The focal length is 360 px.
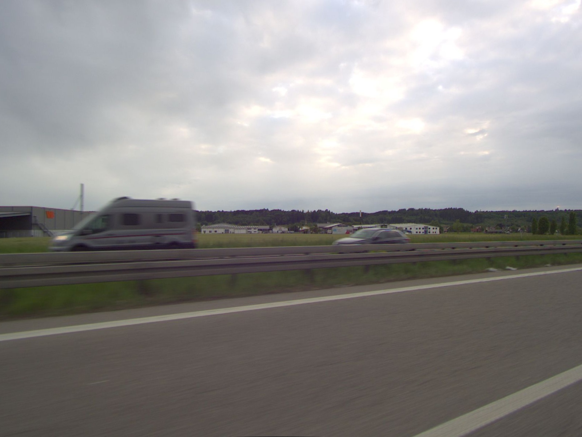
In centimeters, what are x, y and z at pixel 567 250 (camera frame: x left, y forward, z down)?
(-1193, 1588, 132)

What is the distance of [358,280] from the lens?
29.1 ft

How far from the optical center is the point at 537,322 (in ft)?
18.4

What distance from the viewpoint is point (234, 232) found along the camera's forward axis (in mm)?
17794

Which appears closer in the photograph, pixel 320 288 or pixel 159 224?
pixel 320 288

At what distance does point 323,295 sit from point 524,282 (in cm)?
575

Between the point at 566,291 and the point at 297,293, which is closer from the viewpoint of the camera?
the point at 297,293

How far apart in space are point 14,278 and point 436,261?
1075cm

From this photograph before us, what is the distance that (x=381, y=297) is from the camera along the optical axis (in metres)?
7.14

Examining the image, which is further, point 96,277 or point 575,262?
point 575,262

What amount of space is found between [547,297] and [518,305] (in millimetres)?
1418

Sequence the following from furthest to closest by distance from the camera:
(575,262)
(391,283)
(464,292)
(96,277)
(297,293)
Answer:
(575,262) > (391,283) > (464,292) > (297,293) > (96,277)

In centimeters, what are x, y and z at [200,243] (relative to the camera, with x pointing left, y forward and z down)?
(430, 1682, 112)

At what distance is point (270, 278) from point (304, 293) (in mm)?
1171

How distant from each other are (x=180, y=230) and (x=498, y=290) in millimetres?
12634

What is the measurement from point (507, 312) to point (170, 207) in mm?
13696

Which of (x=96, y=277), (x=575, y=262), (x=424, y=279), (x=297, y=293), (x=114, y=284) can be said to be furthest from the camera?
(x=575, y=262)

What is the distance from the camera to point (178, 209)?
16.3 m

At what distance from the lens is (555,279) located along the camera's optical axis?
33.1 feet

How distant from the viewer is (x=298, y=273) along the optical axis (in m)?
8.68

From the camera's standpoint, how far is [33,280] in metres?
5.55

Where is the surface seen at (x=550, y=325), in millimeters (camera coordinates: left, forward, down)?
(-3847, 5439, 1532)

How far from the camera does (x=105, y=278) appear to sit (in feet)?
20.2
